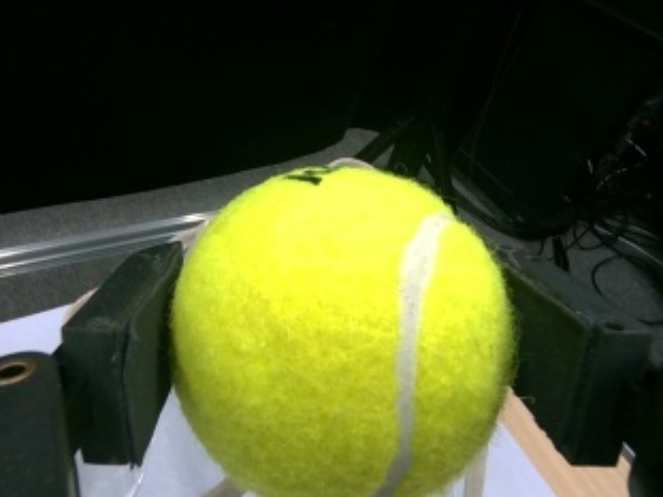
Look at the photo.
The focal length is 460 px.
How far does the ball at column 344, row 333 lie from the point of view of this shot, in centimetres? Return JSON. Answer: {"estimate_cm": 6.6}
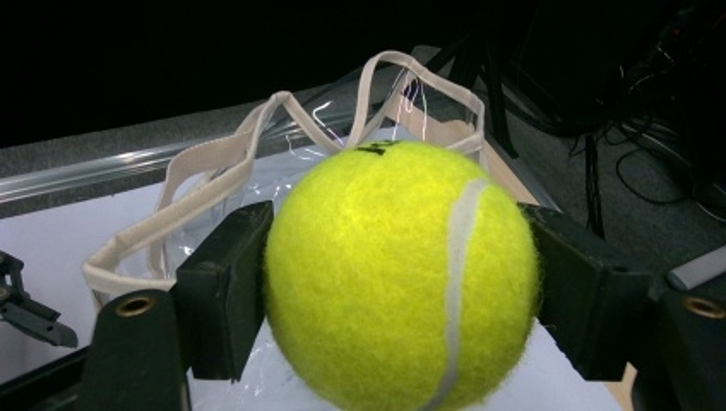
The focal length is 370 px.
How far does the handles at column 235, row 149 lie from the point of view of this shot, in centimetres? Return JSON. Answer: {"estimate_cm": 26.2}
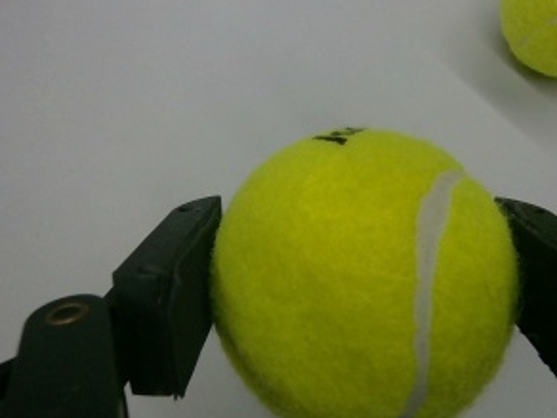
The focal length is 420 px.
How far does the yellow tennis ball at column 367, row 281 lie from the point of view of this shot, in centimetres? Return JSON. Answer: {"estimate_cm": 6.3}
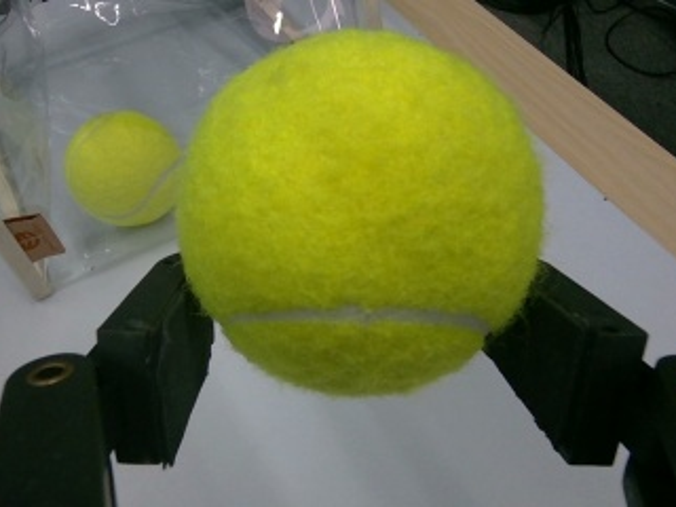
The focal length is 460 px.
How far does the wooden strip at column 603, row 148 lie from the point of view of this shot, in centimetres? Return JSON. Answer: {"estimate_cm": 36.6}
